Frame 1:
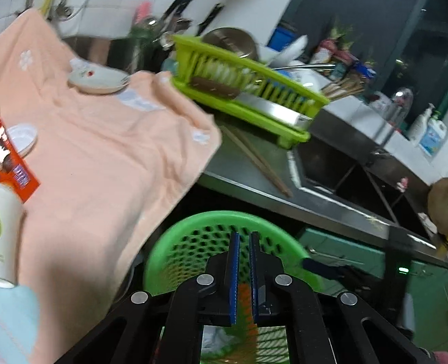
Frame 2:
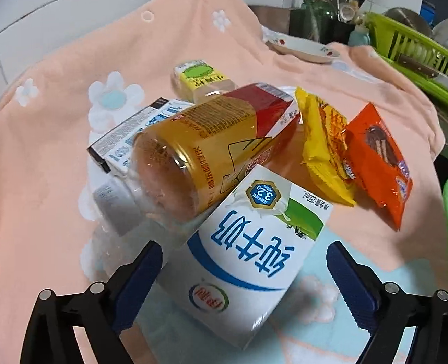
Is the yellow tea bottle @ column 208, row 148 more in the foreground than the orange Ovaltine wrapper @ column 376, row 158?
Yes
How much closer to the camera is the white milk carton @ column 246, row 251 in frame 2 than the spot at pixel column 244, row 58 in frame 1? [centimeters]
29.9 centimetres
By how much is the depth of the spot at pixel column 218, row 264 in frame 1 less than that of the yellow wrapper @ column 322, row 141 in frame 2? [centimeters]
5.3 centimetres
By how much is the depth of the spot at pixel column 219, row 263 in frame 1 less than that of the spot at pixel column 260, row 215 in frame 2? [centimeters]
3.6 centimetres
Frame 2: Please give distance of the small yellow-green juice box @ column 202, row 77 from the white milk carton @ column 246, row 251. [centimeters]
22.7 centimetres
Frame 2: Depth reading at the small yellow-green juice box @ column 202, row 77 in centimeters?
25.2 centimetres
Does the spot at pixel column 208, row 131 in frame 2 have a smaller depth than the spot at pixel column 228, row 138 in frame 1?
Yes
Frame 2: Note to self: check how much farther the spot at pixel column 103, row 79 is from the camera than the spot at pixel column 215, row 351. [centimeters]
13.9 centimetres
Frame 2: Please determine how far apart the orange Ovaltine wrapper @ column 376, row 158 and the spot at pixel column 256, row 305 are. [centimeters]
15.1 centimetres
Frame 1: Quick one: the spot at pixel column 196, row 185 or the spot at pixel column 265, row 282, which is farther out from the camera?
The spot at pixel column 196, row 185
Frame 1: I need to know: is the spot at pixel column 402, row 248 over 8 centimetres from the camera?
Yes
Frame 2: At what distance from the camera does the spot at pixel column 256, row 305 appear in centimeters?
9.3 centimetres
